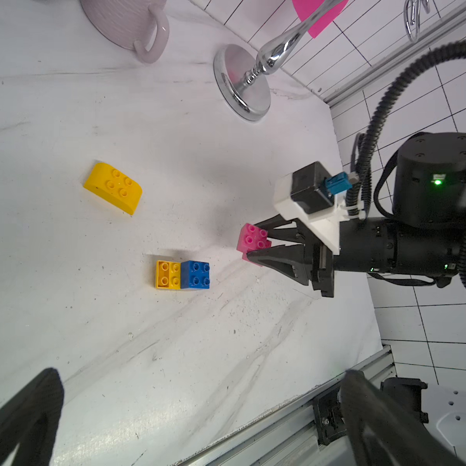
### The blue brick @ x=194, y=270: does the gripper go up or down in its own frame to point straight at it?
Down.

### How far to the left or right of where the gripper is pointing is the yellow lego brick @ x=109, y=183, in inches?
4.2 inches left.

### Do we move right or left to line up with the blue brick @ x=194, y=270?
Left.

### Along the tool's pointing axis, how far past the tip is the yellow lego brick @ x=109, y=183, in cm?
22.9 centimetres.

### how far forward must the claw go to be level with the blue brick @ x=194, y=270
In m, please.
0.205 metres.

